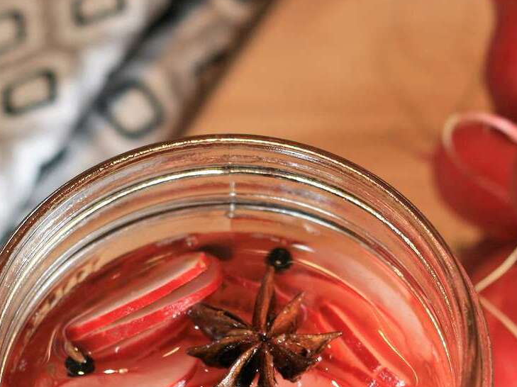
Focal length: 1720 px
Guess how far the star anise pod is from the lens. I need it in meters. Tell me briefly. About 0.308 meters from the camera.
